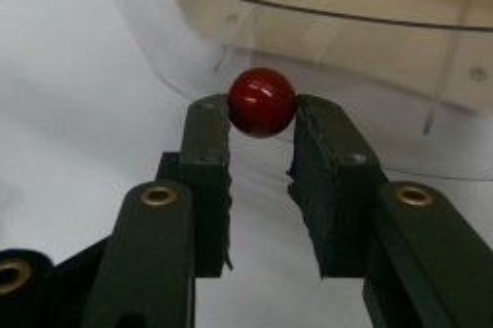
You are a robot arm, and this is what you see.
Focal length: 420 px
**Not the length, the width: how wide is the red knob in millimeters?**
Approx. 16 mm.

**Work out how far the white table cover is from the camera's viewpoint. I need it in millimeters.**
Approx. 220 mm.

